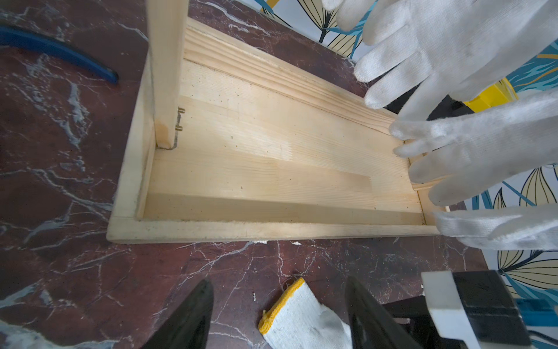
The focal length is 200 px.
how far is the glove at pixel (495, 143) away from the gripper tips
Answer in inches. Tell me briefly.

Measured at the fingertips, my distance to the glove at pixel (495, 143) is 8.9 inches.

